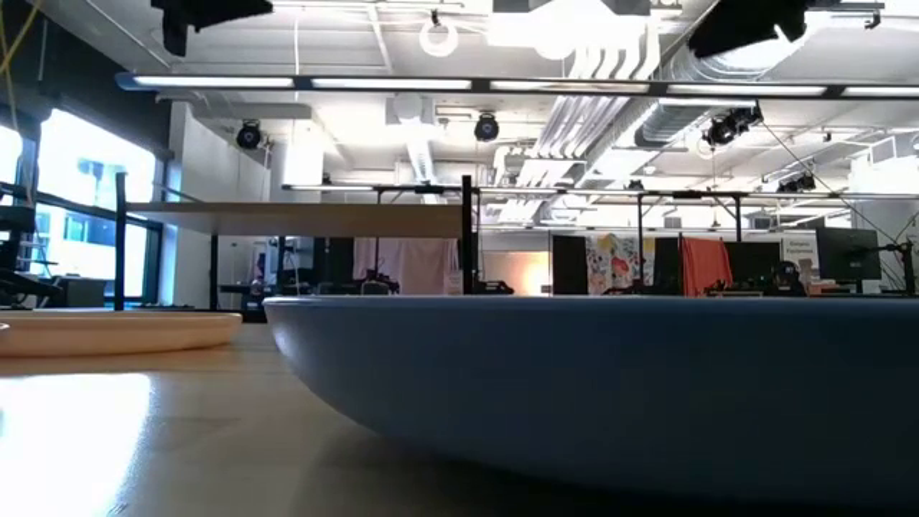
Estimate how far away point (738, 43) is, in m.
0.49
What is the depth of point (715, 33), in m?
0.47
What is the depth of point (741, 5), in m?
0.45
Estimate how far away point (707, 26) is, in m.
0.47
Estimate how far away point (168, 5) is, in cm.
46.8
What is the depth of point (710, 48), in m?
0.51
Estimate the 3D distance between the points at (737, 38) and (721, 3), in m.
0.05
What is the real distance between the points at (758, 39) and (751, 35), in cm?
1.1
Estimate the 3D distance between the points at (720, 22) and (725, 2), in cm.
1.8
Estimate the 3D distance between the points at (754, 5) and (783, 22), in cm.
12.5
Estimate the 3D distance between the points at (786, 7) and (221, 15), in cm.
56.2
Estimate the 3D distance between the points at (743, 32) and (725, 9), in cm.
4.9
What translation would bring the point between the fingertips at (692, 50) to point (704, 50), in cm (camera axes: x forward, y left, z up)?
0.5, -1.5, 0.2
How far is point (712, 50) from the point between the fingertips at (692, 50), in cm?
2.2
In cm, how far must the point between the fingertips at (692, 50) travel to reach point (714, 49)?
2.3
